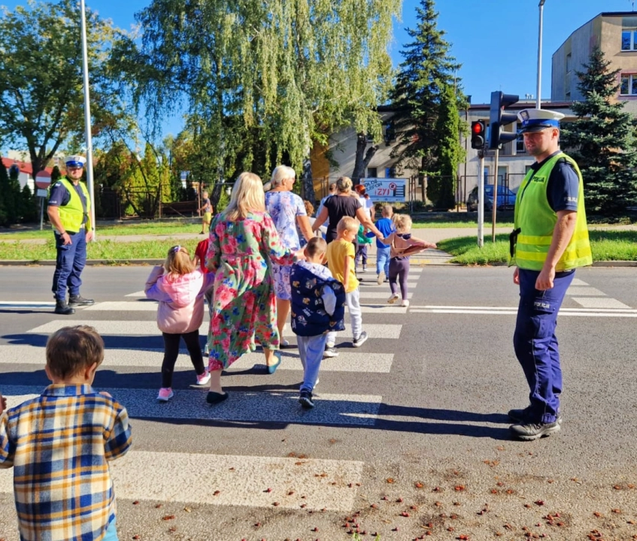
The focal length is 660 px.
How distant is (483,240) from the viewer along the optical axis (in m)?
18.4

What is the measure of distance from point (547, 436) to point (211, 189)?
31.9 meters

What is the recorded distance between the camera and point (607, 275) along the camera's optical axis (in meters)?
12.5

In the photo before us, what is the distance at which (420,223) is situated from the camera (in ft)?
97.0

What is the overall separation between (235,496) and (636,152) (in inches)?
1170

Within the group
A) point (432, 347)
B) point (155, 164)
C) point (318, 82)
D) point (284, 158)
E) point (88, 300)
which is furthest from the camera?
point (155, 164)

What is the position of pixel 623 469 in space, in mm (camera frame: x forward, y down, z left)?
(3777, 1141, -1745)

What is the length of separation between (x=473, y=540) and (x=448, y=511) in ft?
0.94

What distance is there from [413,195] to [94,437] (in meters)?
35.5

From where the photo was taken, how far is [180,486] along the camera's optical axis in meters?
3.68

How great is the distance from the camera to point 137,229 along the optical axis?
2809cm

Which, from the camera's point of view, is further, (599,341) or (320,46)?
(320,46)

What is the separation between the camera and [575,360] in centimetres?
623

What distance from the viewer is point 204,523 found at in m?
3.26

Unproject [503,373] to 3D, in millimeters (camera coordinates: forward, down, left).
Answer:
(5805, 908, -1625)

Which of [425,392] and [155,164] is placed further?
[155,164]

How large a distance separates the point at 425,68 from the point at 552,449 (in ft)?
127

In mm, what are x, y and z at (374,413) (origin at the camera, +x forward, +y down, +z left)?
(4848, 1051, -408)

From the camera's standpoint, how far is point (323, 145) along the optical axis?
137 ft

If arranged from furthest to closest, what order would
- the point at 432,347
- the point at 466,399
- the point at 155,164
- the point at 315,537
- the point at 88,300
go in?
the point at 155,164
the point at 88,300
the point at 432,347
the point at 466,399
the point at 315,537

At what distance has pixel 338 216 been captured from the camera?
8031 millimetres

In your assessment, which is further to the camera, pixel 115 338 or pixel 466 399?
pixel 115 338

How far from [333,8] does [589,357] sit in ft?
82.8
